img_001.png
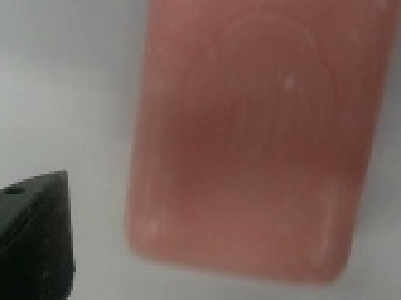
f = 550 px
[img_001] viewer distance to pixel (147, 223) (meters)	0.124
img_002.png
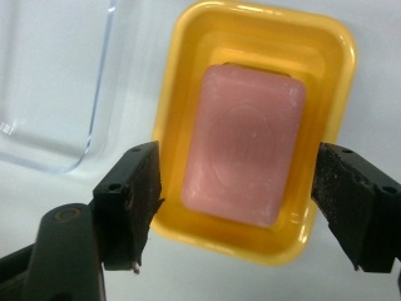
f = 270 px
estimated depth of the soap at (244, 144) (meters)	0.134
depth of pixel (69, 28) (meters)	0.190
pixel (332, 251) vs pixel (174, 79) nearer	pixel (174, 79)
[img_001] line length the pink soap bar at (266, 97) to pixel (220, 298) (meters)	0.069
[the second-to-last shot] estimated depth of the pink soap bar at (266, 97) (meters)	0.114
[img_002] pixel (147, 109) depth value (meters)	0.185
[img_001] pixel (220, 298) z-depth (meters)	0.157
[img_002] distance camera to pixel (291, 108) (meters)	0.130
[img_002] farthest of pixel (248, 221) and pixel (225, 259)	pixel (225, 259)
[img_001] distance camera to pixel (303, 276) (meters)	0.123
